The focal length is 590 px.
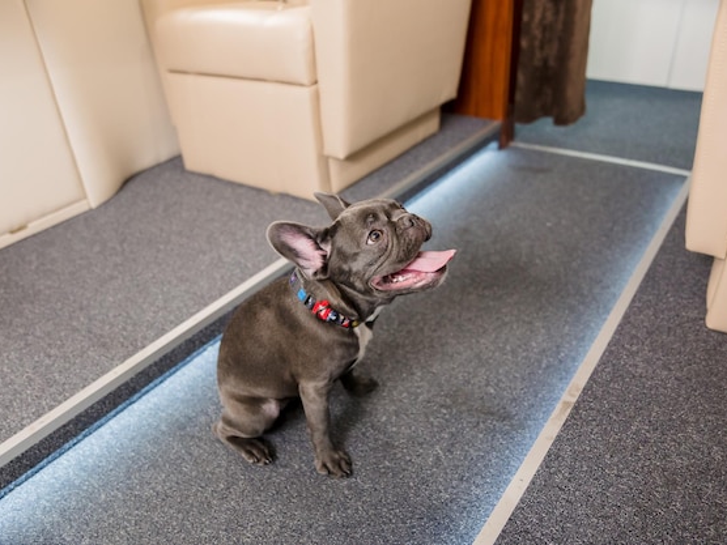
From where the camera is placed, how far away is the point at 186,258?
67.8 inches

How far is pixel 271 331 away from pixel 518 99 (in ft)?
5.74

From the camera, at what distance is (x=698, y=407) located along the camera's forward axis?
1.19m

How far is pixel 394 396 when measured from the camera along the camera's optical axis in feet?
4.42

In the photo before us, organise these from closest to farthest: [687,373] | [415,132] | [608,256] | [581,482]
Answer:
[581,482] < [687,373] < [608,256] < [415,132]

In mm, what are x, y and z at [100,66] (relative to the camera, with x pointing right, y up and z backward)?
(-892, 700, -1998)

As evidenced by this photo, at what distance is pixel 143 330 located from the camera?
1446mm

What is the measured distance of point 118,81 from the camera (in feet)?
6.81

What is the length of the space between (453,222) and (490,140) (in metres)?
0.62

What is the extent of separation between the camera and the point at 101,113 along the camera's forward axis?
6.64 ft

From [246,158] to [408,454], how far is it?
4.08 feet

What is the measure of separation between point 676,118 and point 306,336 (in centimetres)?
247

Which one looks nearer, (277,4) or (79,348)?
(79,348)

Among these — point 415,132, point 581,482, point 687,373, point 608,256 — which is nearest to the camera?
point 581,482

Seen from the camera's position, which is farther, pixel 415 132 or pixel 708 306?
pixel 415 132

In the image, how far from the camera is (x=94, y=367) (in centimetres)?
134

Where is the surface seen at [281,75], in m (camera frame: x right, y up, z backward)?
(-0.25, 0.59, -1.78)

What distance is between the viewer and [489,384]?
136 centimetres

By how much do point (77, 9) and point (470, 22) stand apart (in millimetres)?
1427

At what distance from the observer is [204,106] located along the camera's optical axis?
80.1 inches

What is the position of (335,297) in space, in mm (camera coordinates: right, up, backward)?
(-48, -43, -1013)

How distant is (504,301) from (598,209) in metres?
0.66

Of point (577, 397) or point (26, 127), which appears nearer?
point (577, 397)
